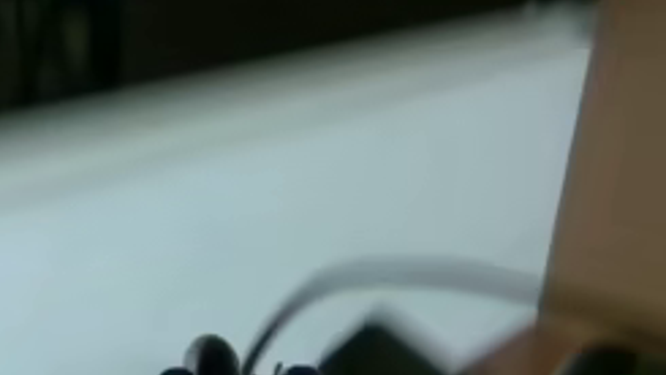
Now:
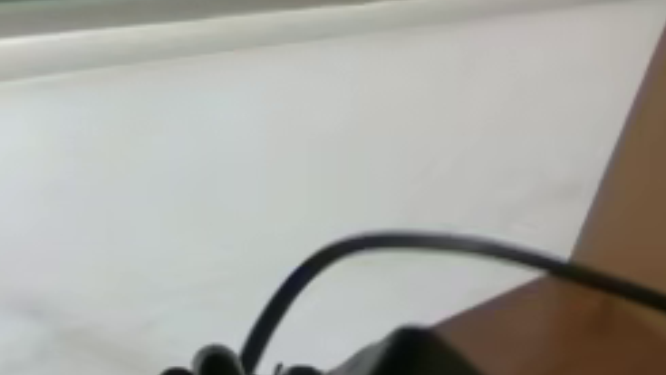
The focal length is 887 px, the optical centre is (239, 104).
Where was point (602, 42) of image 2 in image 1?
[524, 102]
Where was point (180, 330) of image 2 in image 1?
out of view
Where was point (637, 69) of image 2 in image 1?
[565, 122]
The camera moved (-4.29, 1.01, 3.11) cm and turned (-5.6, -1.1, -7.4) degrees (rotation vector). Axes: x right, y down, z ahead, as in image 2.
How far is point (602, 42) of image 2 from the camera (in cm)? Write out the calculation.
Match in image 1: (524, 102)
Lens distortion: small
Without the rotation = (524, 102) rotated by (5.6, 1.1, 7.4) degrees = (547, 53)
Disparity in x = 547 − 602 = -55 px
Pixels from centre = 547 − 239 = 308 px
Depth = (focal length × move right − pixels from centre × move ahead) ÷ disparity = (887 × (-4.29) − 308 × 3.11) ÷ (-55) = (-3805.23 − 957.88) ÷ (-55) = -4763.11 ÷ (-55) = 86.6 cm
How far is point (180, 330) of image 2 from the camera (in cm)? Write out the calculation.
Match in image 1: out of view, so can't triangulate
Depth ≈ 65.8 cm
